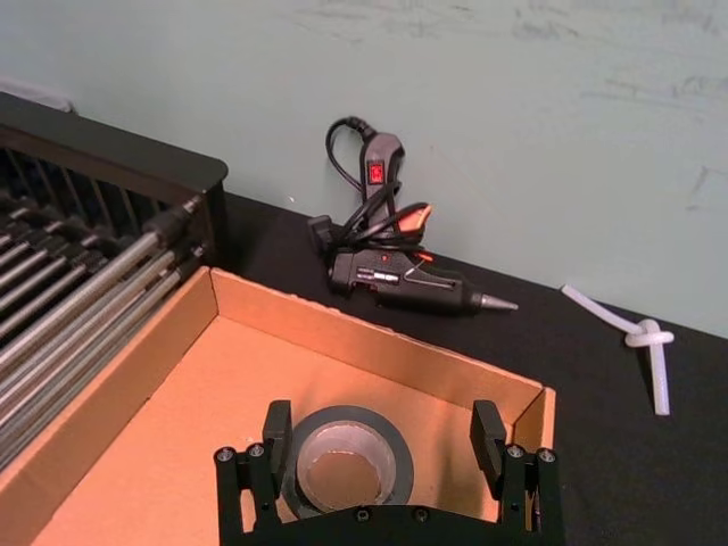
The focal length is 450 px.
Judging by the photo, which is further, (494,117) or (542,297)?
(542,297)

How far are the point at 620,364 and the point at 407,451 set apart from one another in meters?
0.167

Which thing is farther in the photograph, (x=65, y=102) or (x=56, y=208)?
(x=65, y=102)

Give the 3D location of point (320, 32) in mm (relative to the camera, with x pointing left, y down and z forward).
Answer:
(28, -148, 266)

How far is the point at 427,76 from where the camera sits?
26.1 centimetres

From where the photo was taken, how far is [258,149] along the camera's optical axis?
0.342 meters

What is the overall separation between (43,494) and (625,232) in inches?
13.16

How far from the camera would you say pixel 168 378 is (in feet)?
0.812

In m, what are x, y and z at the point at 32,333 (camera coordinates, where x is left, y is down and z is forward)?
(0.129, 0.021, 0.171)

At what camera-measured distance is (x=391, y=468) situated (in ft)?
0.653

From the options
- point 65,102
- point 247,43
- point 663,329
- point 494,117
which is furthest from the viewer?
point 65,102

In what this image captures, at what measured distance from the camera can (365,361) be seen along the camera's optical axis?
257 mm

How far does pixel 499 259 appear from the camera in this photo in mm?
328

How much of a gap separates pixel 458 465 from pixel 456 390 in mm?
38

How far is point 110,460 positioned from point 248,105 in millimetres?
240

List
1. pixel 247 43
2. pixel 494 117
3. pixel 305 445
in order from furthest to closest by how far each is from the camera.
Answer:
pixel 247 43 → pixel 494 117 → pixel 305 445

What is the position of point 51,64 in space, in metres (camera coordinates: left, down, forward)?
(0.257, -0.176, 0.362)

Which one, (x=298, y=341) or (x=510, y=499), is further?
(x=298, y=341)

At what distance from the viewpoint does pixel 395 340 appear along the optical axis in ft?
0.778

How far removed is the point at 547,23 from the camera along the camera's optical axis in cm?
22.2

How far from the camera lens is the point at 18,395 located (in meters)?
0.172

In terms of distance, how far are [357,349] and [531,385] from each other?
0.093 m

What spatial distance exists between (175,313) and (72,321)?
2.25 inches
